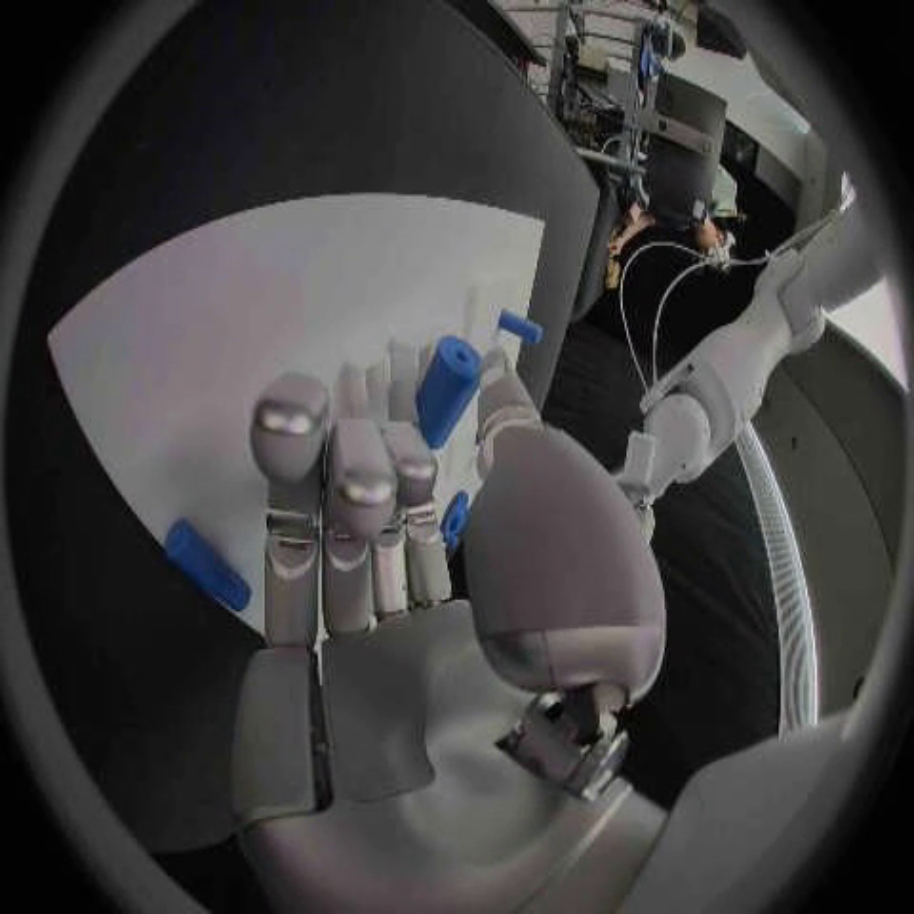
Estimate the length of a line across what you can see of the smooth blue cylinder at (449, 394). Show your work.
True size ≈ 3.0 cm
Opposite edges: (422, 382), (468, 403)
Size in pixels = √((468 - 422)² + (403 - 382)²) = 51 px
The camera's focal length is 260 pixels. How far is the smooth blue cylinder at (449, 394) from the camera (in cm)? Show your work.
Distance from the camera = focal length × true size / size in pixels = 260 × 3.0 / 51 = 15.3 cm
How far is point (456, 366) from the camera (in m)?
0.14
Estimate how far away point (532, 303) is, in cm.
34.0
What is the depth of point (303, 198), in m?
0.07
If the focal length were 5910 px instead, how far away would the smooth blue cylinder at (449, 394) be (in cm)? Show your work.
Distance from the camera = focal length × true size / size in pixels = 5910 × 3.0 / 51 = 347.6 cm
